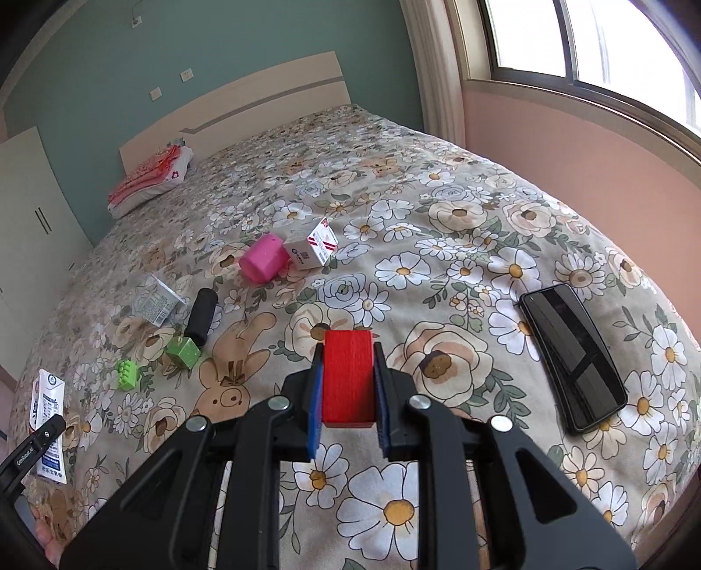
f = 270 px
> I'm wondering how far the phone located at (x=574, y=355) is from the pillow located at (x=153, y=184). Give it in centimetres.
187.6 cm.
> Is the phone located at (x=574, y=355) or the flowered bed located at (x=438, y=210) the nearer one?
The phone.
> Tell me if the pillow located at (x=153, y=184) is nearer to the camera than 200 cm. Answer yes or no.
Yes.
> What's the z-distance of the spot at (x=470, y=372) from the camera (centimetres)?
20.5 cm.
